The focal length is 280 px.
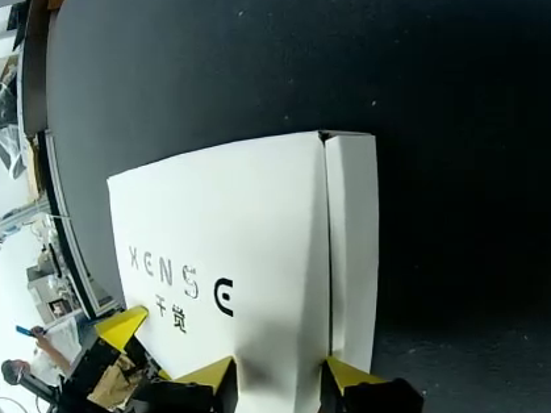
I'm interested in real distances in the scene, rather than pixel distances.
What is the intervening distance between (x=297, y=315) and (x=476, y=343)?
94mm

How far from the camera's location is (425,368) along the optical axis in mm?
114

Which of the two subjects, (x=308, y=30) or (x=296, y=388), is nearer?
(x=296, y=388)

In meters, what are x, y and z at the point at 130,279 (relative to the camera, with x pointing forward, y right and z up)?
(0.182, -0.109, -0.051)

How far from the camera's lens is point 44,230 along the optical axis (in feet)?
4.226

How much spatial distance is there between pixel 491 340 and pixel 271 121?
154 millimetres

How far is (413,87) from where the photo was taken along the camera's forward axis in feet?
0.307

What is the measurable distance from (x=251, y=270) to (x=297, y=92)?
8.5 centimetres

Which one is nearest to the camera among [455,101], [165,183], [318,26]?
[455,101]

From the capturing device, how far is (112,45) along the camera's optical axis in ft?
0.750

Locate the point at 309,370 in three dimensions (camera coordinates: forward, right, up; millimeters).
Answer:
(89, 13, -60)

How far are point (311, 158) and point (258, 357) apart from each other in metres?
0.077

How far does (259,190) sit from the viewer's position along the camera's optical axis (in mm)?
94

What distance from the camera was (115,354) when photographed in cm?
15.7

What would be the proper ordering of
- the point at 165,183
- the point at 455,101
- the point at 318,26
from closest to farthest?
the point at 455,101 → the point at 318,26 → the point at 165,183

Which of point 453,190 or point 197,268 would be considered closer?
point 453,190

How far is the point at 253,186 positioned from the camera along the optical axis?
0.096 m

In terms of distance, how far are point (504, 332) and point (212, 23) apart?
231mm

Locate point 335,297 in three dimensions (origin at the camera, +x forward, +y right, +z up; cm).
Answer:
(9.0, 2.1, -3.1)

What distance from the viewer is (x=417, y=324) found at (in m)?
0.114

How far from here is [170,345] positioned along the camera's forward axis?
0.486 feet

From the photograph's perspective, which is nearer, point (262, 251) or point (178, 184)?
point (262, 251)
